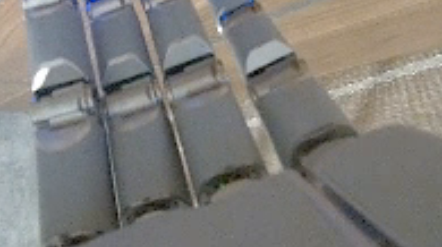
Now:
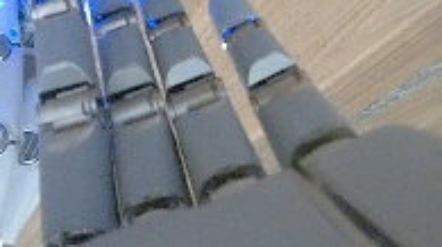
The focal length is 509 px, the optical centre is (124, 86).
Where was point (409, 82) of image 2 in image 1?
out of view
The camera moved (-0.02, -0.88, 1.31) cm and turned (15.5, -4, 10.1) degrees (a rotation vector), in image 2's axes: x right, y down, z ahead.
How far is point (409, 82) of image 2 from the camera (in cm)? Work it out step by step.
In image 1: out of view, so can't triangulate
Depth ≈ 39.0 cm
